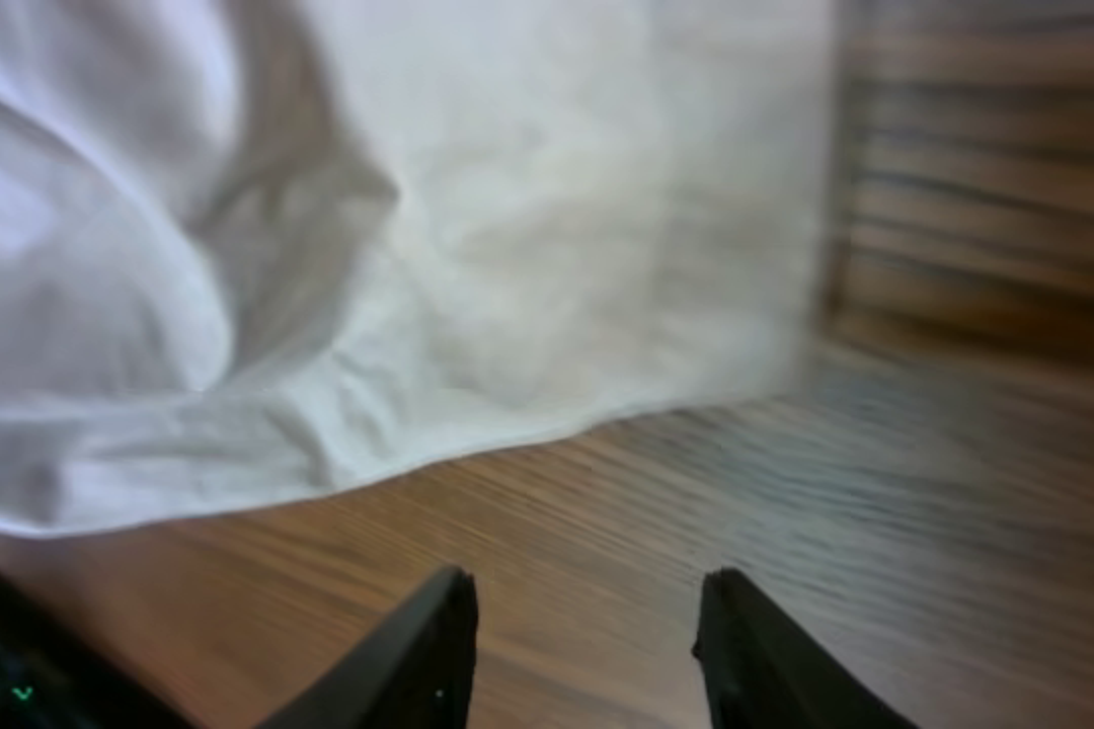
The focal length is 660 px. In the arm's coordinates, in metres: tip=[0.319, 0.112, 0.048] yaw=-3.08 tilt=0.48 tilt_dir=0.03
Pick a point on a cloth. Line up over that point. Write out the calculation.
Cloth: at (369, 235)
Spot straight below the gripper: (707, 432)
Gap right in the picture ≈ -0.082 m
Gap up in the picture ≈ 0.035 m
Picture right, in the arm's axes = (cos(yaw), sin(yaw)) = (cos(-3.08), sin(-3.08)) = (-0.998, -0.062)
Picture up, in the arm's axes = (-sin(yaw), cos(yaw)) = (0.062, -0.998)
Move = gap right × picture right + gap up × picture up = -0.082 × (-0.998, -0.062) + 0.035 × (0.062, -0.998) = (0.084, -0.030) m
Target = tip + move = (0.319, 0.112) + (0.084, -0.030) = (0.403, 0.082) m
Distance to move = √(0.084² + (-0.030)²) = 0.089 m
Already lined up (within 0.02 m)? 0.089 ≥ 0.02, so no
